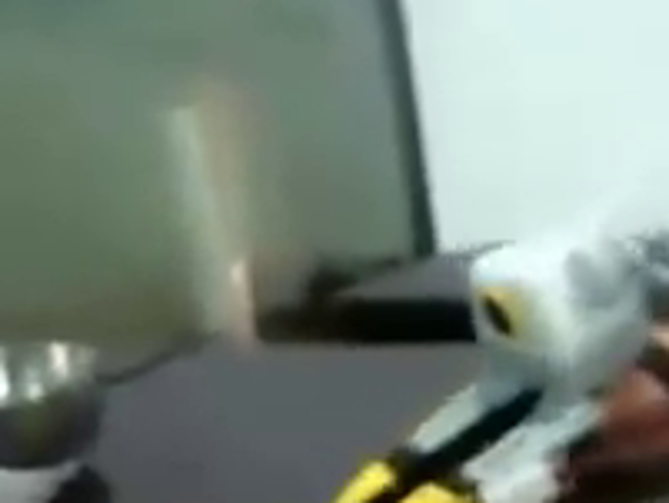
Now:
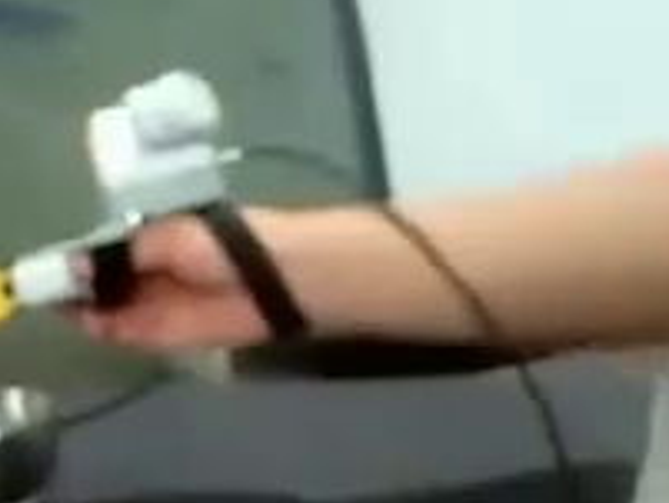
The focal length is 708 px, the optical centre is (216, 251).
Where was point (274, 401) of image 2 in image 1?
[319, 361]
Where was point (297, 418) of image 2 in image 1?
[338, 380]
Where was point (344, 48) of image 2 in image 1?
[379, 11]
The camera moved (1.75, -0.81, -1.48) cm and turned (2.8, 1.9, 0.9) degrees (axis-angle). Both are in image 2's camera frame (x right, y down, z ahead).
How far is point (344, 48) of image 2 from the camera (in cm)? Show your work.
Same point in image 1: (379, 11)
Lens distortion: too large to triangulate
Estimated depth: about 168.7 cm
